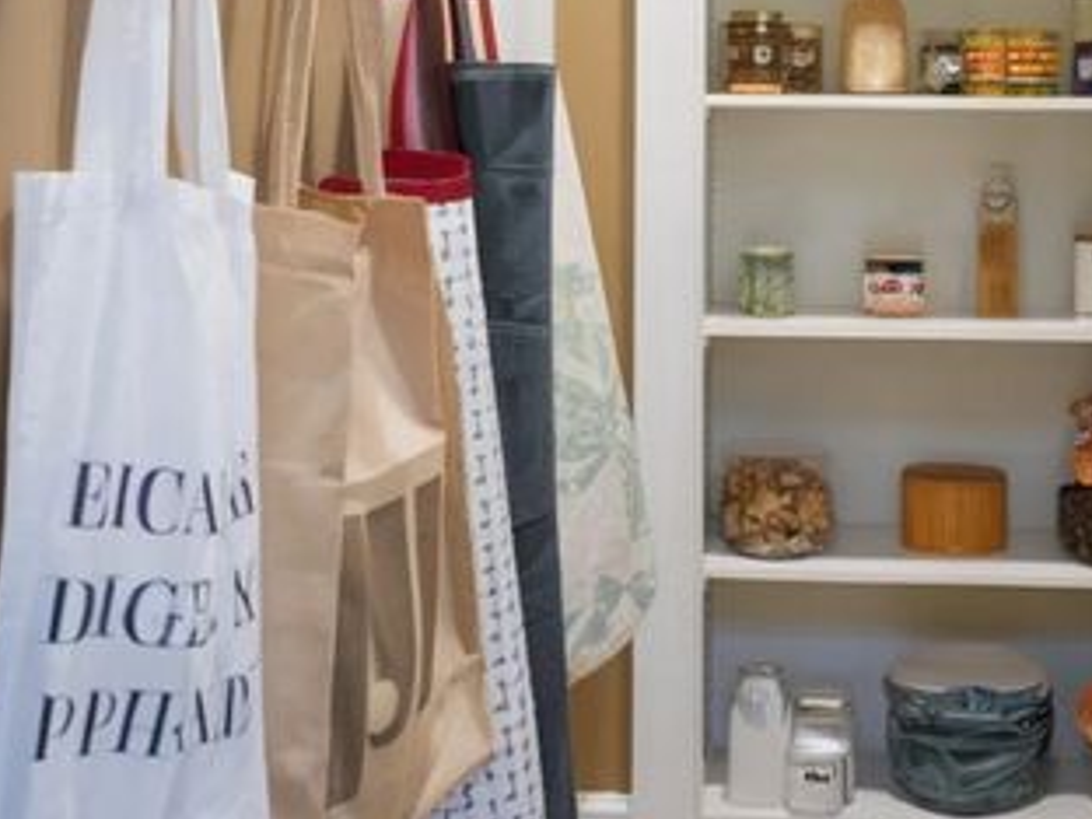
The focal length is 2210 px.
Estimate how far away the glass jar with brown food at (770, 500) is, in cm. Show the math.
Edge pixels: (719, 507), (834, 507)
Actual size: about 17.3 cm
Size in pixels = 834 - 719 = 115 px
Depth = focal length * actual size / size in pixels = 2210 * 17.3 / 115 = 332.5 cm
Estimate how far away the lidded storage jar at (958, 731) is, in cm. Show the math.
Edge pixels: (969, 644), (969, 818)
Actual size: about 26.0 cm
Size in pixels = 818 - 644 = 174 px
Depth = focal length * actual size / size in pixels = 2210 * 26.0 / 174 = 330.2 cm
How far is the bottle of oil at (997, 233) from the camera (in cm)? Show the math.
Edge pixels: (998, 165), (997, 319)
Actual size: about 23.5 cm
Size in pixels = sqrt((998 - 997)^2 + (319 - 165)^2) = 154 px
Depth = focal length * actual size / size in pixels = 2210 * 23.5 / 154 = 337.2 cm
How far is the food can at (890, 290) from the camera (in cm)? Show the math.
Edge pixels: (860, 285), (927, 285)
Actual size: about 9.9 cm
Size in pixels = 927 - 860 = 67 px
Depth = focal length * actual size / size in pixels = 2210 * 9.9 / 67 = 326.6 cm
